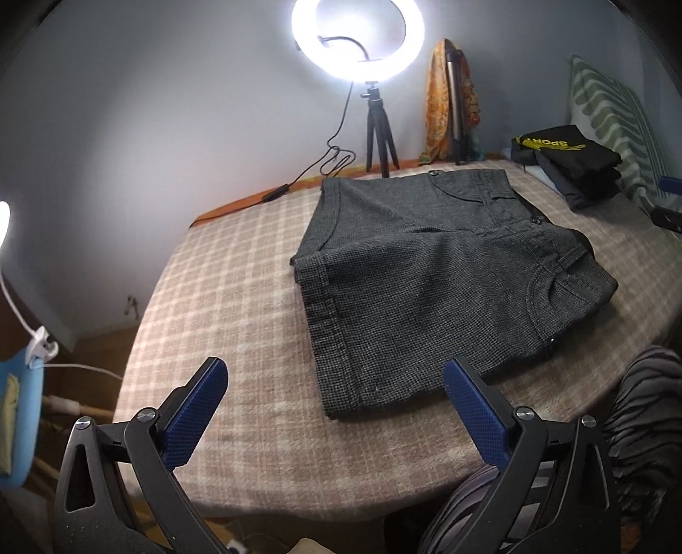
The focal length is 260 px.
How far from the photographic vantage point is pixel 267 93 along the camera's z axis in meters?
0.453

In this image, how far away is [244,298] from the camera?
0.352m

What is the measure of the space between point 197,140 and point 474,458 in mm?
744

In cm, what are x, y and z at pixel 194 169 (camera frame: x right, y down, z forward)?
(-35.5, -28.4, 54.7)

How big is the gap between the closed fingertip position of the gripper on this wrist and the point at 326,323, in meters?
0.127

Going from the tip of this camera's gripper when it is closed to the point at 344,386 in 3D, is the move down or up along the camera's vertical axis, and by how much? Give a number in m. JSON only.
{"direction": "down", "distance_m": 0.054}

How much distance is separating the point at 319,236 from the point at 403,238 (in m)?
0.136

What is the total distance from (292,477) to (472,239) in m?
0.342

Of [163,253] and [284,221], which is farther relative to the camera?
[163,253]

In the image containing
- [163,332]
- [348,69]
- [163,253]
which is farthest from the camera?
[163,253]

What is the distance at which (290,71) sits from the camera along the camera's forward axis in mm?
424

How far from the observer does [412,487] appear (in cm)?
15.5

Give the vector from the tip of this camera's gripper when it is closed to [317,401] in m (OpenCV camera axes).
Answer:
(-0.016, 0.077, 0.097)

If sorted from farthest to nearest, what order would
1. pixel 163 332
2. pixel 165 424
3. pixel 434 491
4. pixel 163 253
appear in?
pixel 163 253, pixel 163 332, pixel 434 491, pixel 165 424

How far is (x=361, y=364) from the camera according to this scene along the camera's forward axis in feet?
0.759

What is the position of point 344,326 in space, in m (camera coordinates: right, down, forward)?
(0.009, 0.044, 0.259)

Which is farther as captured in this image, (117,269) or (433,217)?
(117,269)

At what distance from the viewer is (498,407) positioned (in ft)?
0.222

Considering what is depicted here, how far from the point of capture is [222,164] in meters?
0.555

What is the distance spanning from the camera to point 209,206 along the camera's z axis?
625mm

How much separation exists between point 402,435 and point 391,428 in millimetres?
12

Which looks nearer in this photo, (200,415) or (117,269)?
(200,415)

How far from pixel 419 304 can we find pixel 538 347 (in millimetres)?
137

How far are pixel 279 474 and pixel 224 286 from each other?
0.286 meters

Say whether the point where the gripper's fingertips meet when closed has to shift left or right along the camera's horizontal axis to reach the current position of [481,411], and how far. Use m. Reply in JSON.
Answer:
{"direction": "right", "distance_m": 0.051}

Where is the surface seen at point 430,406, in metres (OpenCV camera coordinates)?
(0.085, 0.110, 0.202)

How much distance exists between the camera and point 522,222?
312mm
